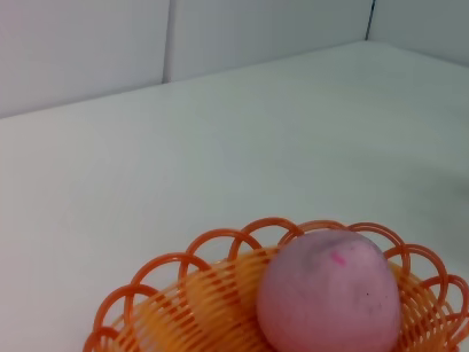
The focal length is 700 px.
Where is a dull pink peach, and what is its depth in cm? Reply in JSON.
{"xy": [328, 303], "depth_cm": 28.4}
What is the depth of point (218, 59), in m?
0.676
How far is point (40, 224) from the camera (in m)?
0.383
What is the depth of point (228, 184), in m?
0.464
